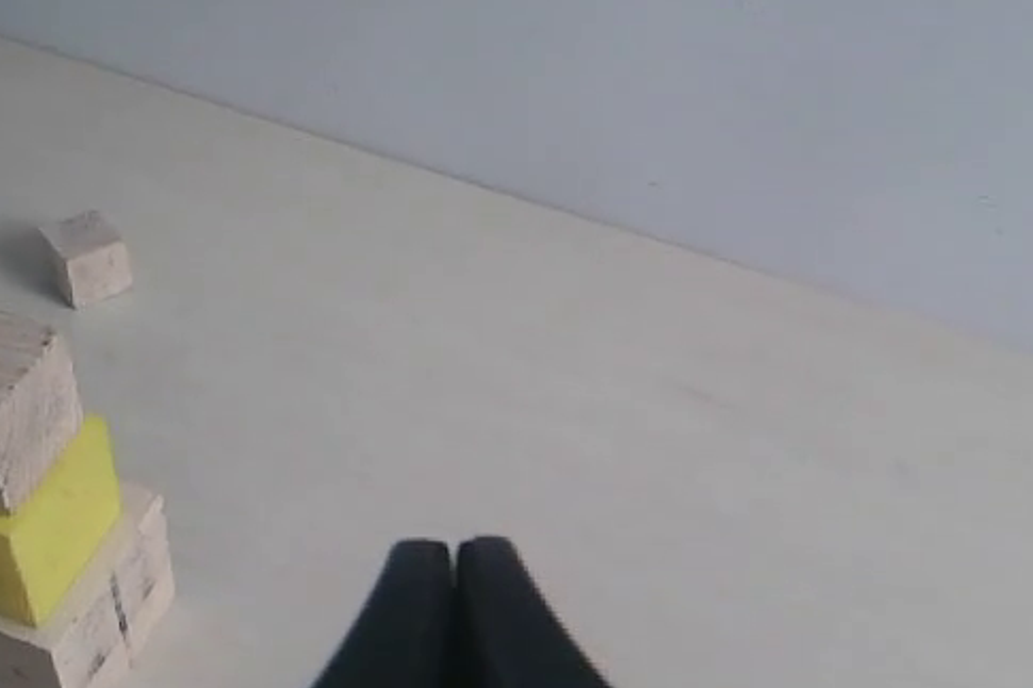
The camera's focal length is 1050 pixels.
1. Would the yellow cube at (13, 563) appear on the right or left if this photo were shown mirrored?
right
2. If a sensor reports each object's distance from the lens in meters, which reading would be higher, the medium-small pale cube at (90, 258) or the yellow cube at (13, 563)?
the medium-small pale cube
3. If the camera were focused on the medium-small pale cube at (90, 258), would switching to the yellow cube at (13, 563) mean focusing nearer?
yes
